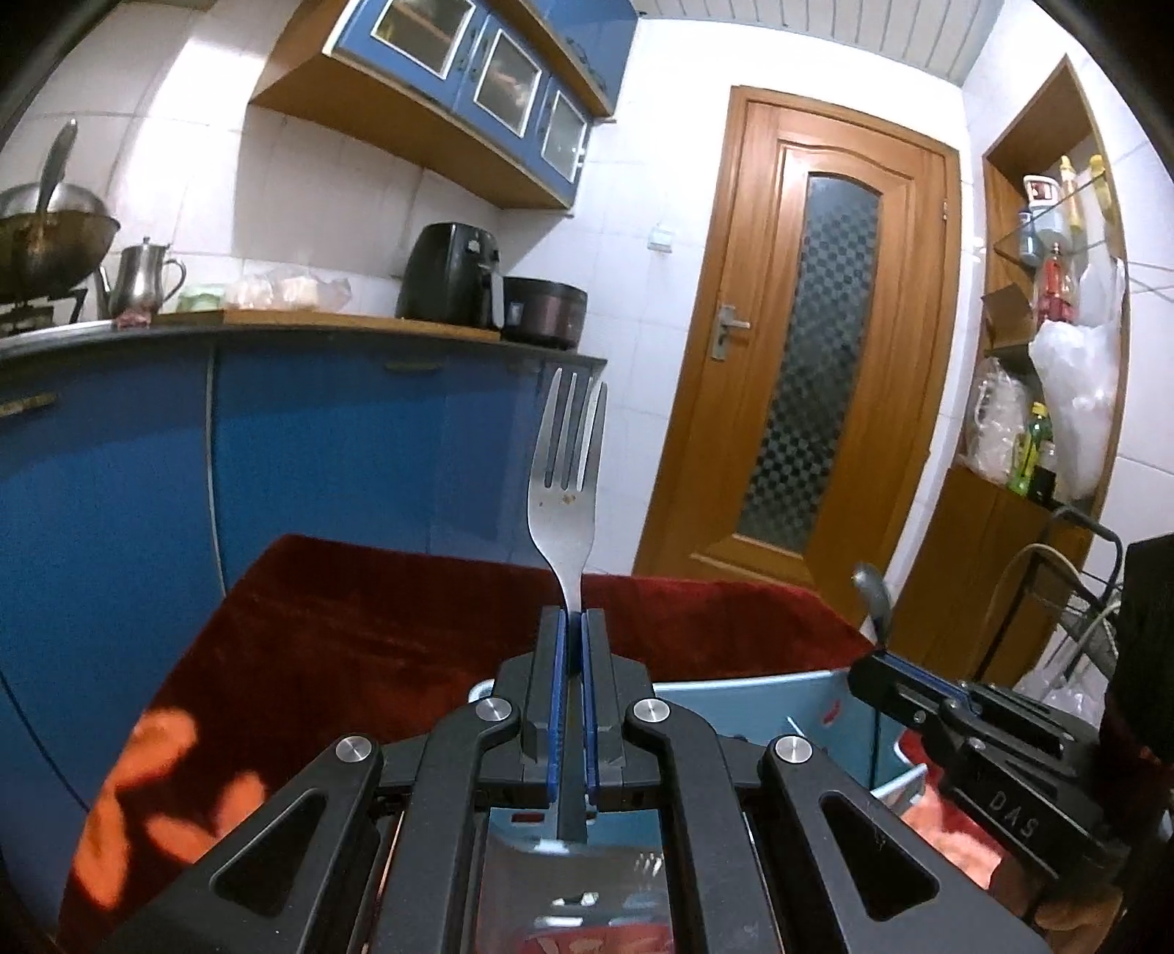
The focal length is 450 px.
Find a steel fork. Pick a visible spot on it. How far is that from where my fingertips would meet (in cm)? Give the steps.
Where the fingertips would meet: pixel (576, 620), depth ≈ 13.1 cm
Steel fork: pixel (560, 501), depth ≈ 14.0 cm
Forward = object depth - fingertip depth = 14.0 - 13.1 = 0.9 cm
Right of the fingertips ≈ -0.5 cm
Down from the fingertips ≈ -3.5 cm
Total distance = √(forward² + right² + down²) = √(0.9² + (-0.5)² + (-3.5)²) = 3.6 cm
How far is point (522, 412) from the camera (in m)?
1.12
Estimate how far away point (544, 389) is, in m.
1.20
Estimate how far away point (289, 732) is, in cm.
17.9
